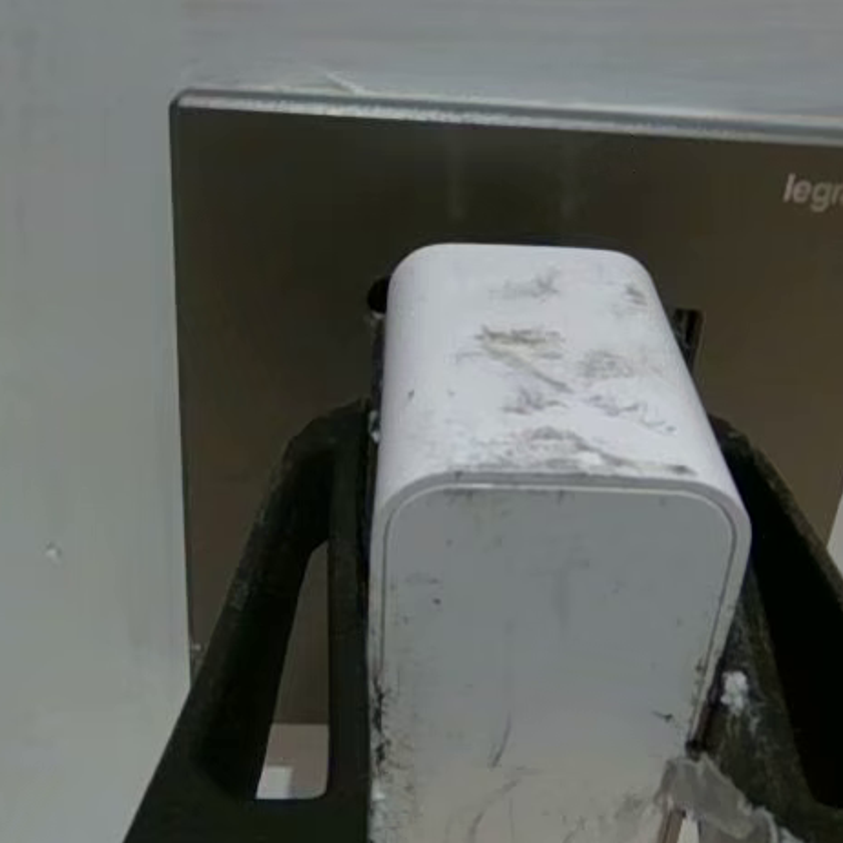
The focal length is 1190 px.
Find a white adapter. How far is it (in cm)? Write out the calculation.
Position in the image: (550, 588)
Endpoints: (368, 601), (733, 614)
Apparent span = sqrt((733 - 368)^2 + (614 - 601)^2) = 365 px
Physical span ≈ 3.0 cm
Distance from the camera = focal length * physical span / apparent span = 1190 * 3.0 / 365 = 9.8 cm
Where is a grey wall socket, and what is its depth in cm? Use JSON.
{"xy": [269, 245], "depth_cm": 13.6}
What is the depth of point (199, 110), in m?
0.128
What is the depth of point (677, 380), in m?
0.104
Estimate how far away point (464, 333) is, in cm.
10.9
